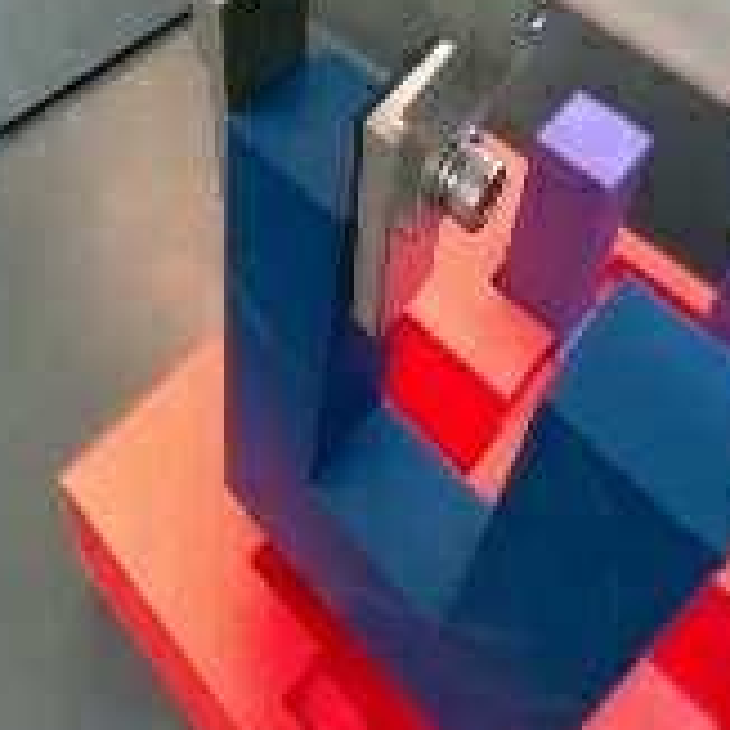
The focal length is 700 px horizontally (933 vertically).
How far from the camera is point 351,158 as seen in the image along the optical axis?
0.14m

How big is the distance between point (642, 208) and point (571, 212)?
0.16 m

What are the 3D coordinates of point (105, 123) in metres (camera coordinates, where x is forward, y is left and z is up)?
(0.408, 0.157, 0.110)

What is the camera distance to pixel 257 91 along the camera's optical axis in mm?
140

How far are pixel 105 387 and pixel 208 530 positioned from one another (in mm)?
118

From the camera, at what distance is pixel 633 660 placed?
123mm

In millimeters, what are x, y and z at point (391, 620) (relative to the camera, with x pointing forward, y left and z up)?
(169, -6, -46)

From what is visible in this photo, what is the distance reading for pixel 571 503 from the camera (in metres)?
0.12

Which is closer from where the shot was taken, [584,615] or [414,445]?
[584,615]

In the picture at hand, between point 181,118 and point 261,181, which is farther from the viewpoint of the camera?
point 181,118

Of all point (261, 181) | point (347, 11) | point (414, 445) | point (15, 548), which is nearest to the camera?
point (261, 181)

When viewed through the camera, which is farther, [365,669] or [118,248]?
[118,248]

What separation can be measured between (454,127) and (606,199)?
14.9 centimetres

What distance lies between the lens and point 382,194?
4.62 inches

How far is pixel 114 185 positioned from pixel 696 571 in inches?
13.72

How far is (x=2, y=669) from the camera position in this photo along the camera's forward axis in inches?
9.70

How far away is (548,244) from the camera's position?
0.27 metres

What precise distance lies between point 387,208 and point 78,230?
293mm

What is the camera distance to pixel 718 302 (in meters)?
0.23

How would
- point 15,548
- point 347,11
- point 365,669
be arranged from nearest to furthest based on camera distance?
point 365,669
point 15,548
point 347,11

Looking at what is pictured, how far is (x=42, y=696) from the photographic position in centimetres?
24.4

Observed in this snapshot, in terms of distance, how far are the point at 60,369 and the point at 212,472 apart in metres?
0.12

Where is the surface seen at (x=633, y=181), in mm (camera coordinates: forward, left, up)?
(262, -95, 49)
